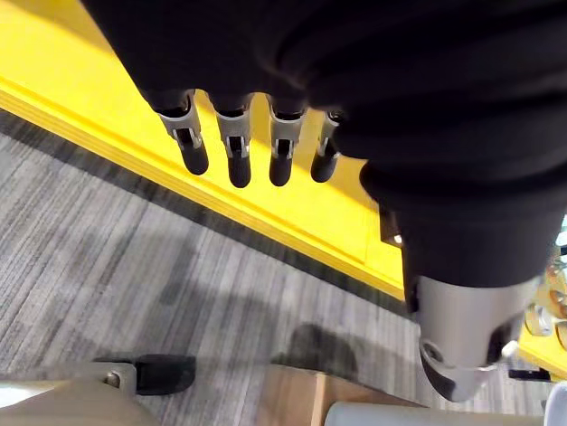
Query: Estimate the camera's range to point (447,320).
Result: approximately 6.7 cm
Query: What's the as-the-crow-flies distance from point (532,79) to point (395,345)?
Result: approximately 83.0 cm
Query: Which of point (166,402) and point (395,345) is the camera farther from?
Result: point (395,345)
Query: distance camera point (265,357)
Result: approximately 56.5 cm
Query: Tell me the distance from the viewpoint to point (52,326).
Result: approximately 45.7 cm
